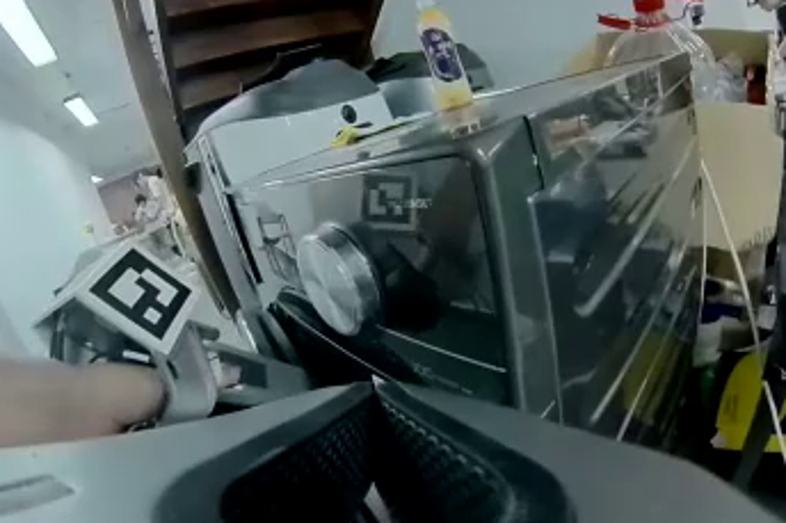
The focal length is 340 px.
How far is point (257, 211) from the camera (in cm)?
32.1
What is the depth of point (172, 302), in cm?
19.4
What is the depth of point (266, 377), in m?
0.23
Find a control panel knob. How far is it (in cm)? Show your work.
Pixel: (337, 277)
Endpoints: (309, 233), (365, 322)
Size in the image = sqrt((365 - 309)^2 + (322 - 233)^2) = 105 px
Real size ≈ 5.5 cm
Depth = focal length * real size / size in the image = 340 * 5.5 / 105 = 17.8 cm
